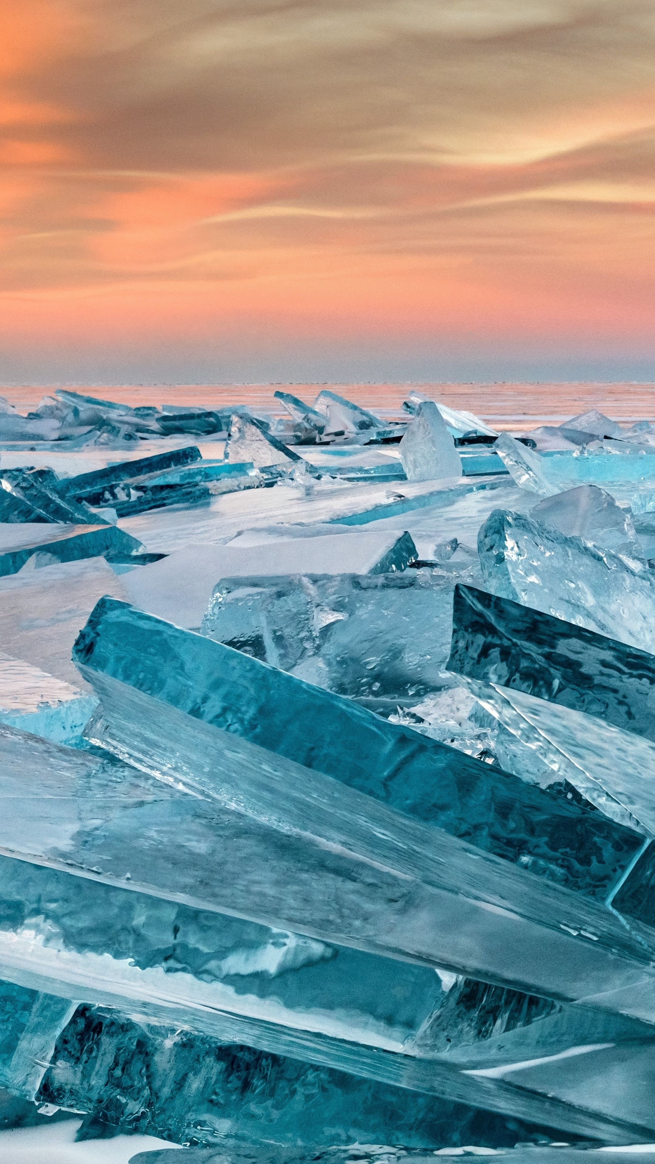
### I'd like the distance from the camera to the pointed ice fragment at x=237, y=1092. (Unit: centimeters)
about 281 cm

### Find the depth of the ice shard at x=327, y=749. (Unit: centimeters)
about 270 cm

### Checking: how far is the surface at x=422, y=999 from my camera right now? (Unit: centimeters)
about 292 cm

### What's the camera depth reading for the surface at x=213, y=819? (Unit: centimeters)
about 344 cm

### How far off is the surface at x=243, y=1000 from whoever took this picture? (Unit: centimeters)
about 291 cm

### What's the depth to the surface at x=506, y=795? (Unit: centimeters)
about 267 cm

